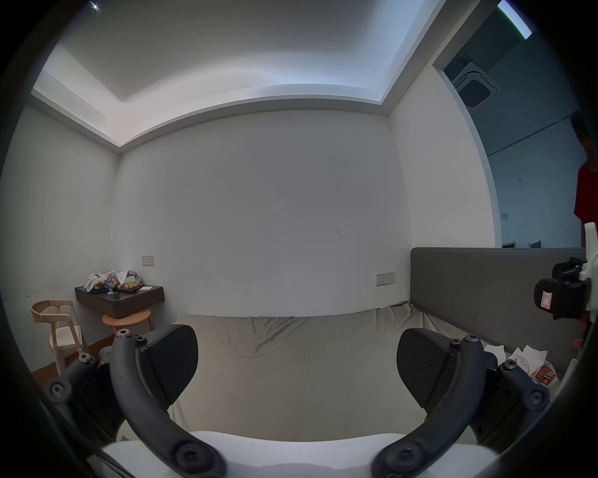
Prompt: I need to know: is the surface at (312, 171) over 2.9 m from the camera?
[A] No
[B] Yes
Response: [A]

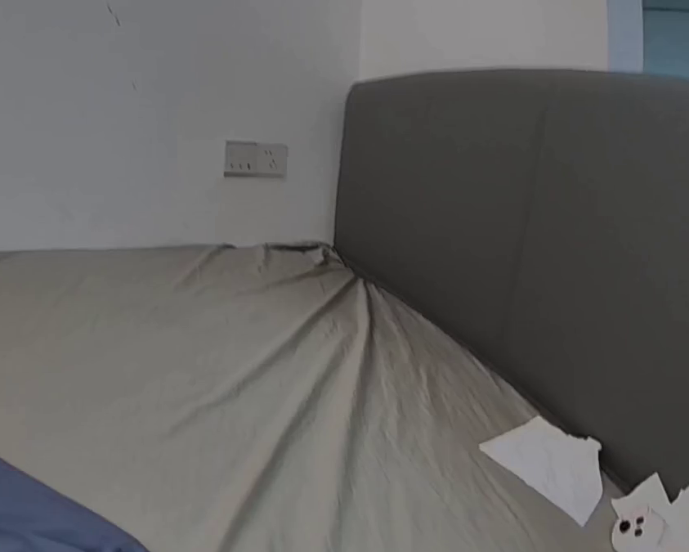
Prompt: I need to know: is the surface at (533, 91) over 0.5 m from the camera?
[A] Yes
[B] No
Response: [A]

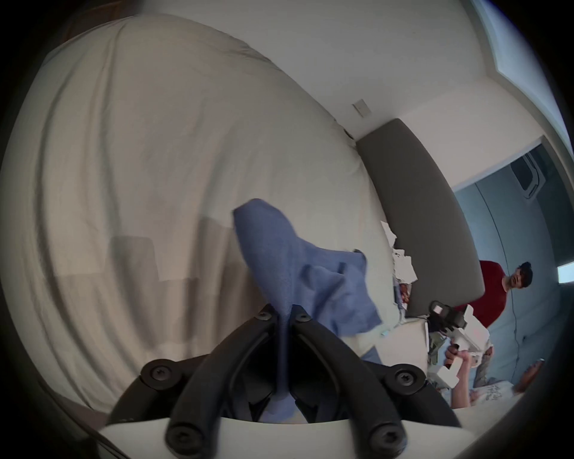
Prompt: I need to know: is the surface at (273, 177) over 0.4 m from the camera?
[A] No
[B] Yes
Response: [A]

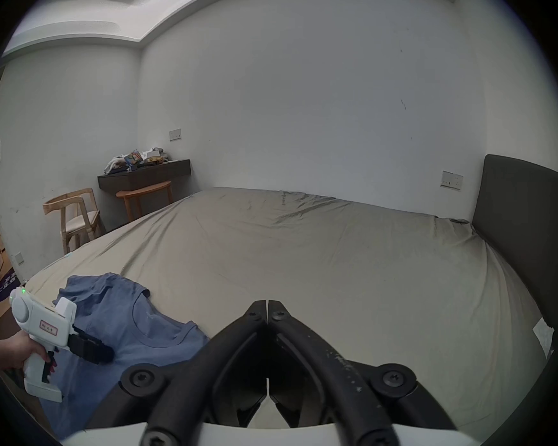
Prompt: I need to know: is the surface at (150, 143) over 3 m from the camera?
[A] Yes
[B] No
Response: [B]

